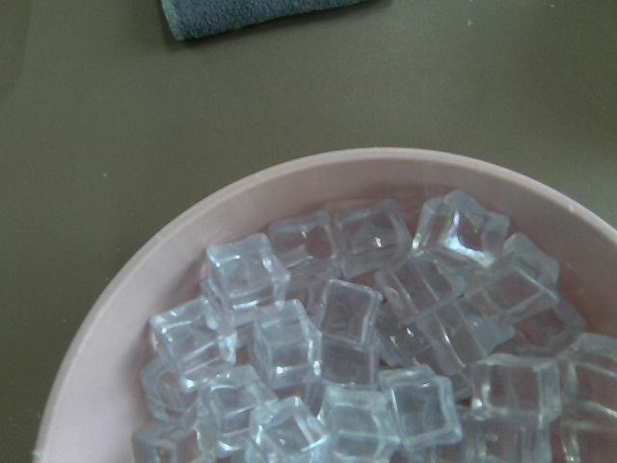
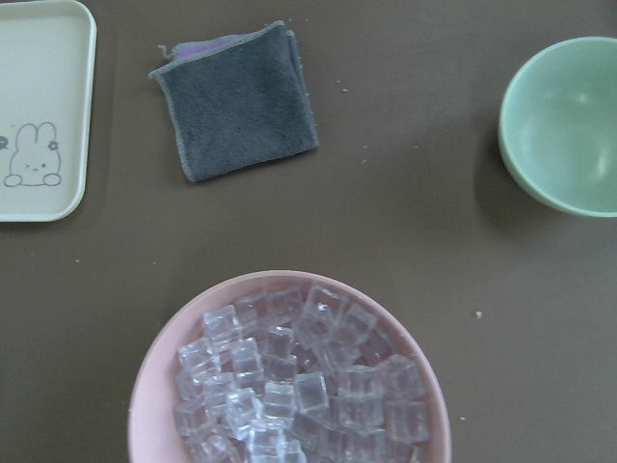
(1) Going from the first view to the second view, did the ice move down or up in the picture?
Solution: down
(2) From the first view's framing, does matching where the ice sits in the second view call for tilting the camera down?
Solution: no
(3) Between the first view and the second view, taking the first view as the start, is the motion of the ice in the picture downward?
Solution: yes
